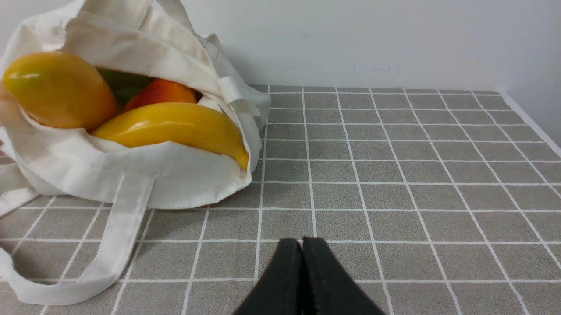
Measure the wall at pixel (539, 87) to point (436, 247), straight line. I need it in cm.
Answer:
40.2
I'm checking: the bag at pixel (145, 175) further than 78 centimeters from the camera?
Answer:
Nope.
In terms of distance to the camera, which is greater: point (112, 47) or point (278, 38)?
Answer:
point (278, 38)
From where the camera stands, is point (436, 247) or the wall at pixel (539, 87) closer?
Answer:
point (436, 247)
Quick check: how far is the bag at pixel (145, 175) from point (370, 85) (cm)?
Answer:
38.1
Out of point (190, 58) and point (370, 85), which is closer in?
Answer:
point (190, 58)
